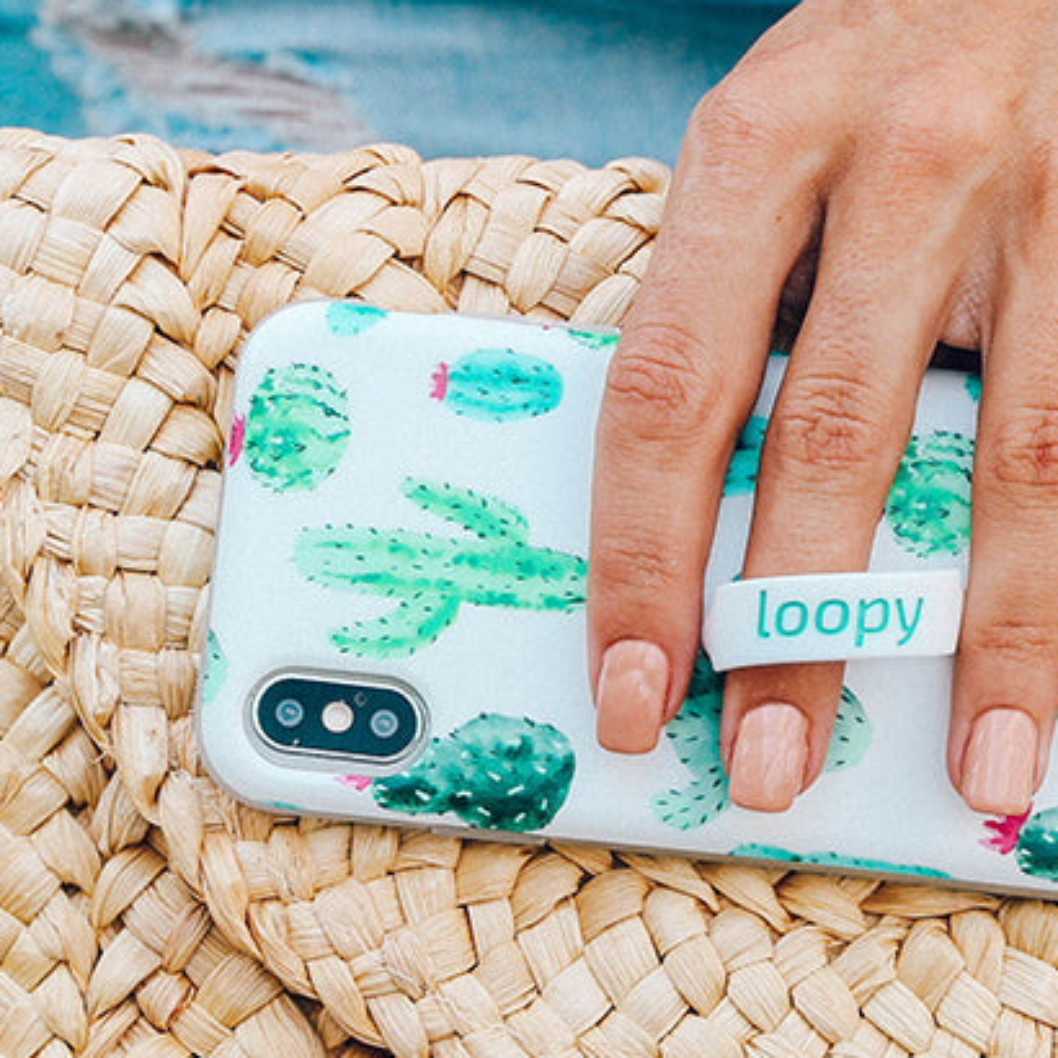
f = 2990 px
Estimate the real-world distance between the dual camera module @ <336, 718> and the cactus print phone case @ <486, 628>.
26 mm or so.
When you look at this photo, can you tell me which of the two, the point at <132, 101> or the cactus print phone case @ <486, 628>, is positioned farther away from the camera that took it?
The point at <132, 101> is farther.
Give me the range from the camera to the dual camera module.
The camera is 447 mm from the dual camera module.
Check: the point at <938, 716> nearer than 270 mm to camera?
no
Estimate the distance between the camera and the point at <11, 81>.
I'd say 574 mm.
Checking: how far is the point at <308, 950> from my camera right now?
Close to 451 mm.
